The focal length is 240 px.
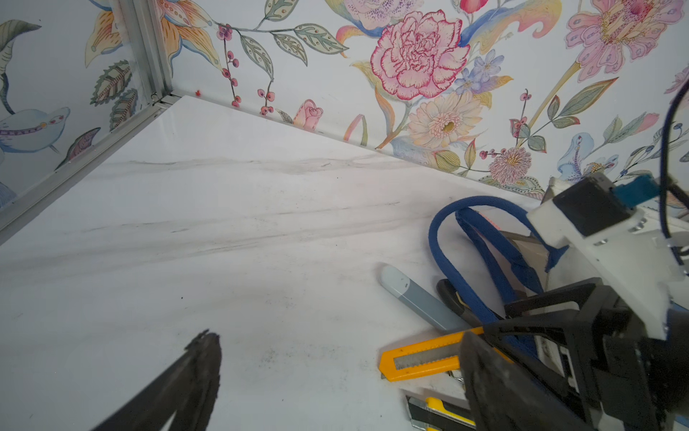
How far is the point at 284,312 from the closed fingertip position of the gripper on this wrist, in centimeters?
15.5

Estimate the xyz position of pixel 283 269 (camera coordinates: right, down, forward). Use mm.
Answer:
(-62, 60, 261)

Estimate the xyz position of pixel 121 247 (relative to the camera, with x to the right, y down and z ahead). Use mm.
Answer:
(-210, 33, 230)

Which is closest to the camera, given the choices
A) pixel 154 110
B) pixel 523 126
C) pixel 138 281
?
pixel 138 281

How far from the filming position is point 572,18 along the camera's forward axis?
367 millimetres

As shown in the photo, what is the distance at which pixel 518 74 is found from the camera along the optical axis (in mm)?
417

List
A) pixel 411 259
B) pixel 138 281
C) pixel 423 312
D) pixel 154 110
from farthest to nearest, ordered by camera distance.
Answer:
pixel 154 110 → pixel 411 259 → pixel 423 312 → pixel 138 281

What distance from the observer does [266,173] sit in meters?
0.348

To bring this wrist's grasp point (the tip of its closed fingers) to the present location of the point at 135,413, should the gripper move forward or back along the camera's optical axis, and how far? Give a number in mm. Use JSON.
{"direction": "back", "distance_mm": 35}

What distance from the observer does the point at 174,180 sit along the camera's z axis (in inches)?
11.65

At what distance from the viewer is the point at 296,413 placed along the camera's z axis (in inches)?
7.44

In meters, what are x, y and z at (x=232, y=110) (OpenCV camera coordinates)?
(-0.191, -0.164, 0.426)

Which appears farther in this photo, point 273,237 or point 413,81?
point 413,81

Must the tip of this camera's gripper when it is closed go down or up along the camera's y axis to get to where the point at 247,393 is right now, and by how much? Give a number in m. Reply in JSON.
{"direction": "down", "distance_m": 0.083}

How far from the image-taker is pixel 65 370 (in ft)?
0.555

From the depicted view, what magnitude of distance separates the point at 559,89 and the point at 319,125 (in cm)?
44.1

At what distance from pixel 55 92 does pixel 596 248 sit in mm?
555

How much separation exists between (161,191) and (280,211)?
0.449 ft

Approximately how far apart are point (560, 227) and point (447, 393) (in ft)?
0.570

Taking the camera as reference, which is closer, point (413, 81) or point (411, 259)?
point (411, 259)

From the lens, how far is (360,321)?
25.0 cm

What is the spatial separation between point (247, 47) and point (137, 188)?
0.281 meters

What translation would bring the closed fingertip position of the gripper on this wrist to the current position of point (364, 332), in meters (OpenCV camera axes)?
(0.023, 0.065, 0.148)

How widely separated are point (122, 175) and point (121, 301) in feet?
0.495

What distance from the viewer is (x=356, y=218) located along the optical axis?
1.119ft

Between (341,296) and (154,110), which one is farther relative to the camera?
(154,110)

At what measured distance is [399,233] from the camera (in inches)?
13.59
